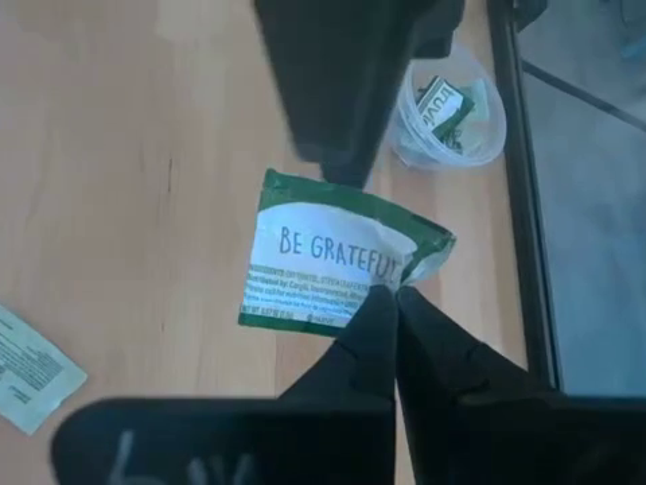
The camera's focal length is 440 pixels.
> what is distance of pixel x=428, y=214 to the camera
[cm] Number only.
36.4
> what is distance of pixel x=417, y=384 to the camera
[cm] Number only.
7.4
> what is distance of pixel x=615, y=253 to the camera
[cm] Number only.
204.8
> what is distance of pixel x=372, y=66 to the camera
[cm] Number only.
8.9
